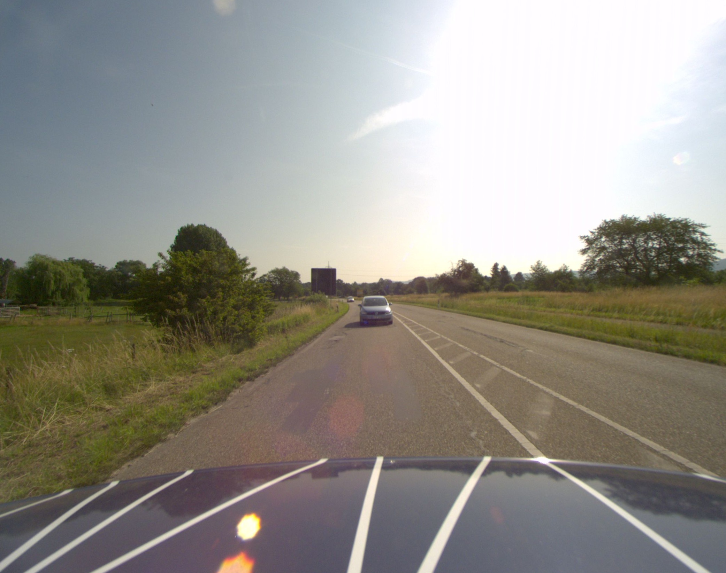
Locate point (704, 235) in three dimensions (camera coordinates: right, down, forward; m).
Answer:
(57.37, -8.61, 50.50)

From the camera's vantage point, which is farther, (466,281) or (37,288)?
(37,288)

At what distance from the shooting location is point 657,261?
52.6 m

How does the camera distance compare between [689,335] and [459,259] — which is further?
[459,259]

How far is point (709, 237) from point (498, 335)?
219ft

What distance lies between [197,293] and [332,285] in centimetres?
2866

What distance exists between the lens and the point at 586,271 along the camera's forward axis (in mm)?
59060

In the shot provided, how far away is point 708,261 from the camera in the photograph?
50638 mm

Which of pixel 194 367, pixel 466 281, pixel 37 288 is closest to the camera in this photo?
pixel 194 367

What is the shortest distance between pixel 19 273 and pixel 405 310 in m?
97.7

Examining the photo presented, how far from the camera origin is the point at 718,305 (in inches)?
521

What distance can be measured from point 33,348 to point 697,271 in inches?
3227

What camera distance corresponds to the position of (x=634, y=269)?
54.2 m

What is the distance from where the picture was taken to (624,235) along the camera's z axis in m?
53.8

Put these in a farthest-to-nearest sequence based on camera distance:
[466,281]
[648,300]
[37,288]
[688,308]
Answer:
[37,288] → [466,281] → [648,300] → [688,308]

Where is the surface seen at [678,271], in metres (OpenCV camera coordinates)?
(52.68, -2.55, 50.23)

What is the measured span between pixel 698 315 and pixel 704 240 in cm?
5842

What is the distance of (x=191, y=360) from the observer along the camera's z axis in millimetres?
8136

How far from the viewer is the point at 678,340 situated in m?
9.18

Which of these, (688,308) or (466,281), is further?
(466,281)

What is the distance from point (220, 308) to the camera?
10796 millimetres

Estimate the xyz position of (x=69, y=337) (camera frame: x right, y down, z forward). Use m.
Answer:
(-24.03, 4.24, 27.31)

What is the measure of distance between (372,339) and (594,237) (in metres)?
68.7
